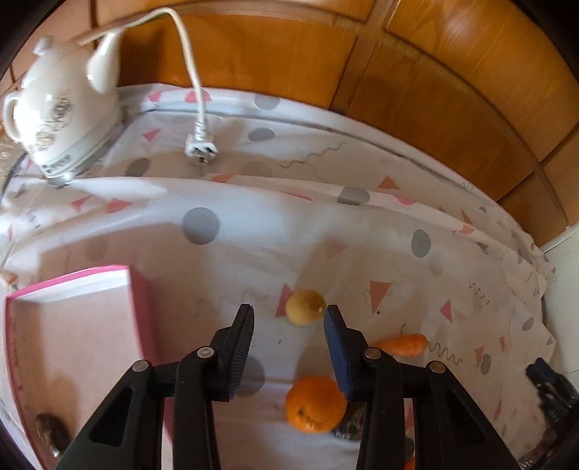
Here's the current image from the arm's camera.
The camera sees the orange at a depth of 109mm.
The camera sees the carrot at a depth of 160mm.
The camera sees the yellow lemon at a depth of 146mm.
The yellow lemon is approximately 29mm in width.
